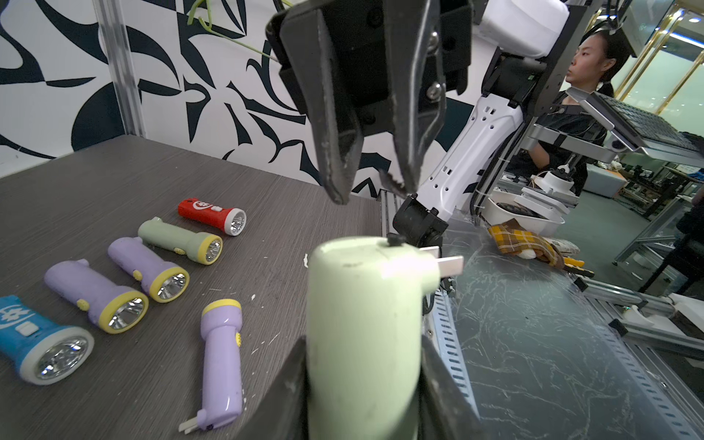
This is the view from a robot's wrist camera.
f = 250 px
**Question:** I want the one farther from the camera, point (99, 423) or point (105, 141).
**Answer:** point (105, 141)

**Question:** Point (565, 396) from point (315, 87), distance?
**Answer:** 539 mm

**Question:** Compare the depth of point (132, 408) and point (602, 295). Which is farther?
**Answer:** point (602, 295)

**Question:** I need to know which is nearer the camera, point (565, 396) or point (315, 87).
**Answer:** point (315, 87)

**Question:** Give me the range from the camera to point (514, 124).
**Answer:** 380 mm

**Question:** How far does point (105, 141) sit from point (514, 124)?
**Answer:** 907 mm

